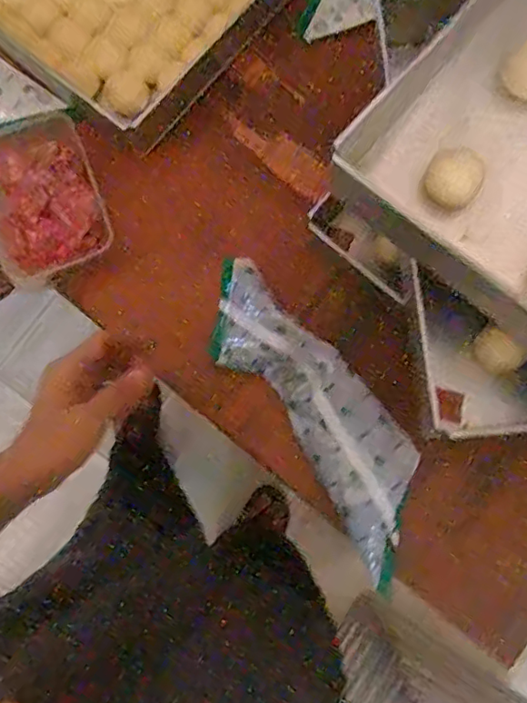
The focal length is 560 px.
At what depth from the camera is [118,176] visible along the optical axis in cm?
59.8

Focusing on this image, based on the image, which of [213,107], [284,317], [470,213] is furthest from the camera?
[213,107]

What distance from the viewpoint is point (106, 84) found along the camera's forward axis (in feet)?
2.069

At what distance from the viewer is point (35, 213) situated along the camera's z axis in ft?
1.969

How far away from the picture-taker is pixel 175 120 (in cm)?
60.4

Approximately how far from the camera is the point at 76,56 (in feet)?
2.068

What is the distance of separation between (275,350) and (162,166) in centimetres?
24.6

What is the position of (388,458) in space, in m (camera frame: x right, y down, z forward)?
(0.119, 0.102, 0.533)

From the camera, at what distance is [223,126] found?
622 mm

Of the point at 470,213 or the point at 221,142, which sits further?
the point at 221,142

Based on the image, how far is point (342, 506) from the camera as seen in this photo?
53.4 centimetres

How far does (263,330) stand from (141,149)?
239 millimetres

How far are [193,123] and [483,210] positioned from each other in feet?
1.061

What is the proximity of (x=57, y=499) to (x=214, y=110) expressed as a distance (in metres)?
0.666

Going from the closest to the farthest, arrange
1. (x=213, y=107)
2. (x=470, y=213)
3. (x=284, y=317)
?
(x=470, y=213) < (x=284, y=317) < (x=213, y=107)

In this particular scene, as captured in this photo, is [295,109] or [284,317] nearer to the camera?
[284,317]

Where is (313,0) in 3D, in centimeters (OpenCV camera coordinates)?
(5.8, -40.6, 64.6)

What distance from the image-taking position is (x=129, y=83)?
62.9 cm

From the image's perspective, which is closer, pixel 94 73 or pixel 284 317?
pixel 284 317

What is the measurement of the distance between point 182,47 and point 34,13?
0.171m

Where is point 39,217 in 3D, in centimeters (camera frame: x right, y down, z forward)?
(-24.0, -14.4, 59.9)

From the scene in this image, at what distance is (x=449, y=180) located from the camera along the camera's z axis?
1.476 feet

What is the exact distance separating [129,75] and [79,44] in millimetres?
68
